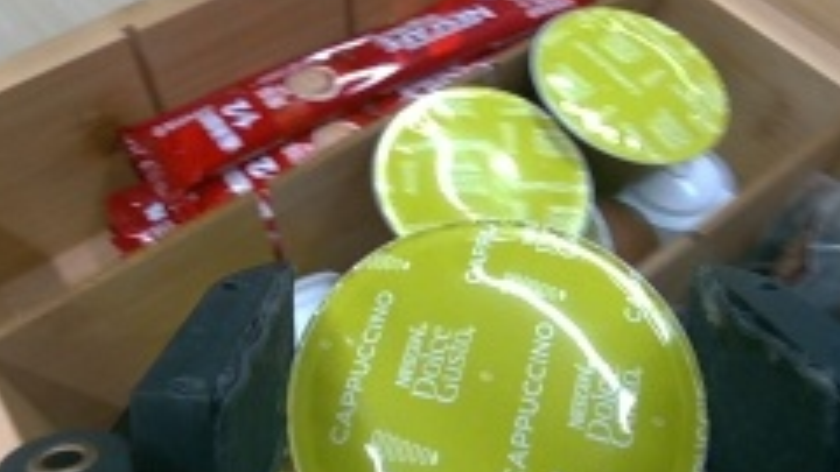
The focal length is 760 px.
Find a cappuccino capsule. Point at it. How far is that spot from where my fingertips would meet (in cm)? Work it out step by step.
Where the fingertips would meet: at (482, 309), depth: about 11.2 cm
Cappuccino capsule: at (495, 372), depth: about 8.1 cm
Forward = object depth - fingertip depth = 8.1 - 11.2 = -3.1 cm
Right of the fingertips: about -0.1 cm
Down from the fingertips: about 0.5 cm
Distance = sqrt(forward^2 + right^2 + down^2) = sqrt((-3.1)^2 + (-0.1)^2 + 0.5^2) = 3.1 cm
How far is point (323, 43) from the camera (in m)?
0.25
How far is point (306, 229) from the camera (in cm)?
19.5
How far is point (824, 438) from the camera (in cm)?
6.9
